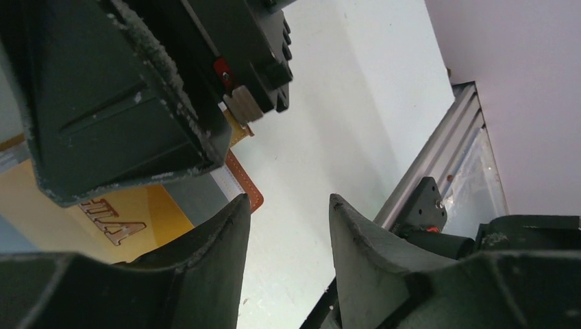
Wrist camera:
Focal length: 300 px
Input: does the gold card at (137, 212) sit closer to the lens than the aluminium frame rail at (438, 164) does
Output: yes
Input: does the point at (488, 89) sit closer to the lens than the point at (521, 14) does
Output: no
Input: does the point at (386, 258) sit closer to the lens than the point at (532, 149) does
Output: yes
Input: does the point at (54, 245) sit closer to the lens than the point at (374, 64) does
Output: yes
Input: Tell me how far into the scene the point at (367, 149) sits, measured from the camera.
Output: about 28.3 centimetres
Input: How far apart, point to point, are the aluminium frame rail at (438, 164) and the gold card at (137, 212)?
Output: about 34.8 centimetres
